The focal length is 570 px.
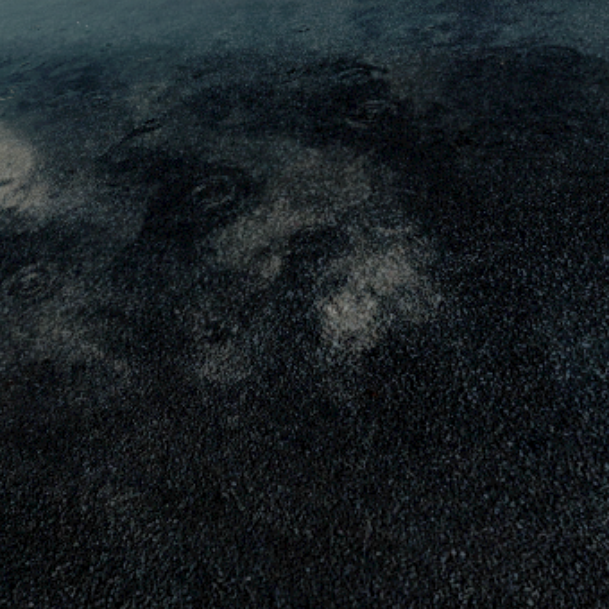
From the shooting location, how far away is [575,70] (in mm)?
2764

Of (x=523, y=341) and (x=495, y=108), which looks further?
(x=495, y=108)

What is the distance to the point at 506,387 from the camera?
159 cm

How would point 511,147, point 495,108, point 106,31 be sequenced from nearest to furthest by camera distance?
point 511,147 < point 495,108 < point 106,31

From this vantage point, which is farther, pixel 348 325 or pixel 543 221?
pixel 543 221

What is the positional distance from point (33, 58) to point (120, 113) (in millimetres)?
1577

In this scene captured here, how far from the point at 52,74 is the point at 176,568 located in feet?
12.0

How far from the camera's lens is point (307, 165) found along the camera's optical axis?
253 centimetres

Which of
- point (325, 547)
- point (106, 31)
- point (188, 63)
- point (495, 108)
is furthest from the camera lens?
point (106, 31)

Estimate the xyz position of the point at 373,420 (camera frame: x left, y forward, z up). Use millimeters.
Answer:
(-182, 1574, -309)

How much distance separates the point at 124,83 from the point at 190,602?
318 centimetres

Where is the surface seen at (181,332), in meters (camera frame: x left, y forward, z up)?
(0.42, 1.91, -0.09)

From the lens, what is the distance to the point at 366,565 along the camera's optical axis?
1315mm

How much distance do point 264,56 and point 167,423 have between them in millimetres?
2637

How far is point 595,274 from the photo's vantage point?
1.83m

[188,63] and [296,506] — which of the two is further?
[188,63]

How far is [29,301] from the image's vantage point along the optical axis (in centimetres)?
214

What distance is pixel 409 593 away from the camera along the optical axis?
1.26 m

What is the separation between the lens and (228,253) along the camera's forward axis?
7.12 ft

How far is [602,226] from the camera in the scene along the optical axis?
6.49ft

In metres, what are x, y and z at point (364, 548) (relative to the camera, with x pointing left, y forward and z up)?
(-0.13, 1.34, -0.56)

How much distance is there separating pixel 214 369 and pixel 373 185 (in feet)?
3.47

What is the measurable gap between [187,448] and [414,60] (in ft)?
8.20
